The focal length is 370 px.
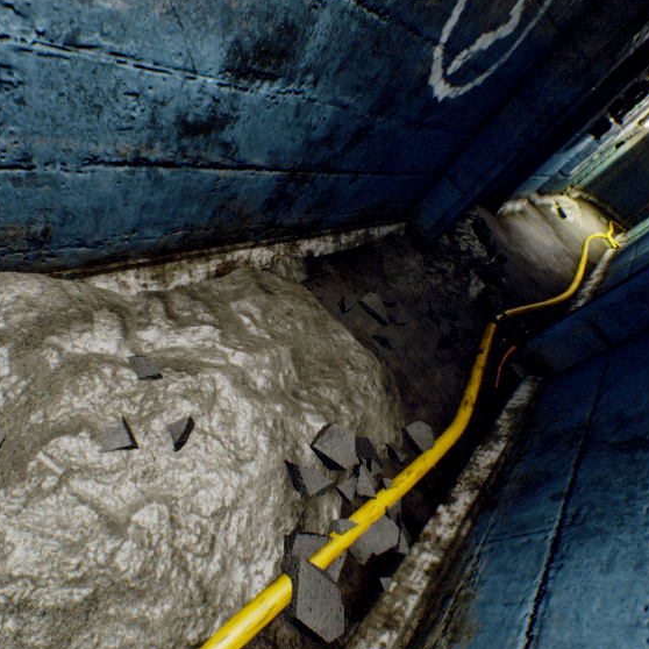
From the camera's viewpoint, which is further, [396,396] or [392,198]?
[392,198]

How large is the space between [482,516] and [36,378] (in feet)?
5.89

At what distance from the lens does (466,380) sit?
2.60 m

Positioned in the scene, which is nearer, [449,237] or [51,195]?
[51,195]

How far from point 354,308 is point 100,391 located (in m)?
1.54

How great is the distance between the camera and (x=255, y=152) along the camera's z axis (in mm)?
1450

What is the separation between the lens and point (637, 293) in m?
2.45

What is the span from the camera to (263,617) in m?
1.13

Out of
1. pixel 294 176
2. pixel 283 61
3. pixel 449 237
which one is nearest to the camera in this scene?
pixel 283 61

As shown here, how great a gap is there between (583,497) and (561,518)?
11 cm

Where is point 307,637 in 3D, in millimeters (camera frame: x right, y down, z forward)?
(-58, 1040, 1220)

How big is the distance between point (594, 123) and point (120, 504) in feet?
20.8

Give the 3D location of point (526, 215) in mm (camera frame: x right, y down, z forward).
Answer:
(3393, -1834, 6442)

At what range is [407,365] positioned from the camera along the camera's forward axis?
235 centimetres

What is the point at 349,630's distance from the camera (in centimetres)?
130

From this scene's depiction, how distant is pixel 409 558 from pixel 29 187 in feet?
6.07

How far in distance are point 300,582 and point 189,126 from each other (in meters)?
1.52

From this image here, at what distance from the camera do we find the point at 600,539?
109cm

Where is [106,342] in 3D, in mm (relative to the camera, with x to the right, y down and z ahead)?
(-791, 66, 1318)

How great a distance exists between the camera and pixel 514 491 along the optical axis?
1.66m

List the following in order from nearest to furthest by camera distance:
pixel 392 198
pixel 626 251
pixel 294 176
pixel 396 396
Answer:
pixel 294 176 < pixel 396 396 < pixel 392 198 < pixel 626 251

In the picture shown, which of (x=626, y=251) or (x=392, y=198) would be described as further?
(x=626, y=251)

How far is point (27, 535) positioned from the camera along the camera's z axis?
89 centimetres
